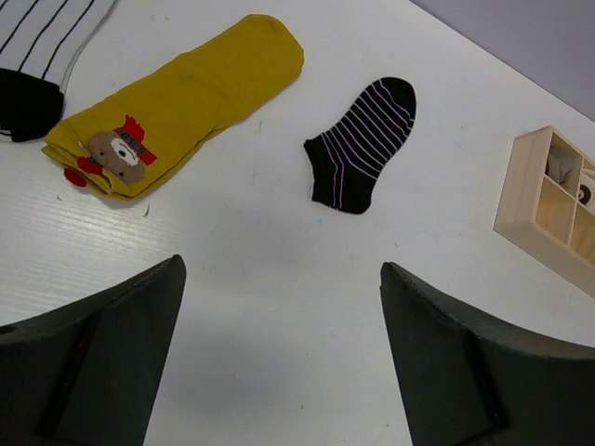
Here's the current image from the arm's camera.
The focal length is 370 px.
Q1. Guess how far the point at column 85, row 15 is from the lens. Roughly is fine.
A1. 33 centimetres.

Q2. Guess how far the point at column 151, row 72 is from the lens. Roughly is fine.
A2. 35 centimetres.

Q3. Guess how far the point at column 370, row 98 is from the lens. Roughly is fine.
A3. 44 centimetres.

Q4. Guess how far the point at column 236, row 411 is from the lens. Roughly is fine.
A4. 34 centimetres.

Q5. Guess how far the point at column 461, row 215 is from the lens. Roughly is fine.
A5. 48 centimetres.

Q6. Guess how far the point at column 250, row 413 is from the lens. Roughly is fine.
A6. 34 centimetres.

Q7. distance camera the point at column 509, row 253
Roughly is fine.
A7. 51 centimetres.

